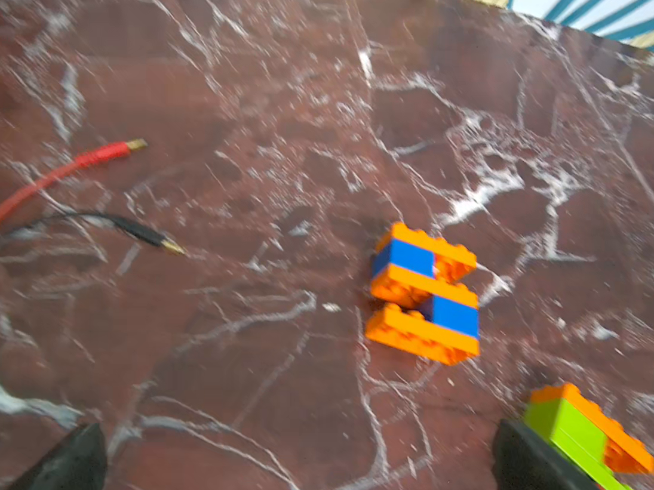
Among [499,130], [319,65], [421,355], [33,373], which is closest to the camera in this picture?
[33,373]

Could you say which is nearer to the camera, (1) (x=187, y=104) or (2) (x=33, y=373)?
(2) (x=33, y=373)

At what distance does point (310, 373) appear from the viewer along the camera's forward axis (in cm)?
25.5

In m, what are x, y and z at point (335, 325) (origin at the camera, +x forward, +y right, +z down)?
(0.273, 0.005, 0.049)

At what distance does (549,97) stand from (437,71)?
144mm

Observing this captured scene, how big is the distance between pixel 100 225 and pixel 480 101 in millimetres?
377

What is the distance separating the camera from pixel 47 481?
7.4 centimetres

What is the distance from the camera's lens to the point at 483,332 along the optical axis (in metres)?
0.310

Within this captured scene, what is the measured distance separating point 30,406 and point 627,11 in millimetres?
787

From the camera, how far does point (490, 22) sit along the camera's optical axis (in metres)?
0.500

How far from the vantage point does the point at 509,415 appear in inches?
11.41

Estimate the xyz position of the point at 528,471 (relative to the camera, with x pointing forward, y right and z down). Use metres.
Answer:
(0.088, 0.040, 0.042)

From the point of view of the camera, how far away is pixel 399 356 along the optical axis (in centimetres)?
28.0

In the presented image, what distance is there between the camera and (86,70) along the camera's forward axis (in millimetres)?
286

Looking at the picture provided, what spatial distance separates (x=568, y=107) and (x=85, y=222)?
1.651 ft

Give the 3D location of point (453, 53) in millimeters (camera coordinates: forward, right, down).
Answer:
(447, 140, -202)

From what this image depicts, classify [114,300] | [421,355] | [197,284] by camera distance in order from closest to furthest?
1. [114,300]
2. [197,284]
3. [421,355]

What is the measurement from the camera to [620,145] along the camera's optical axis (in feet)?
1.547

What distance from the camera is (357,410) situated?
10.10 inches

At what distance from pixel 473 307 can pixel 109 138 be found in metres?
0.274

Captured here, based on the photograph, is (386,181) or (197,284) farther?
(386,181)

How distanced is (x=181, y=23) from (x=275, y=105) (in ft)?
0.371

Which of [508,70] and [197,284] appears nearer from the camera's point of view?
[197,284]
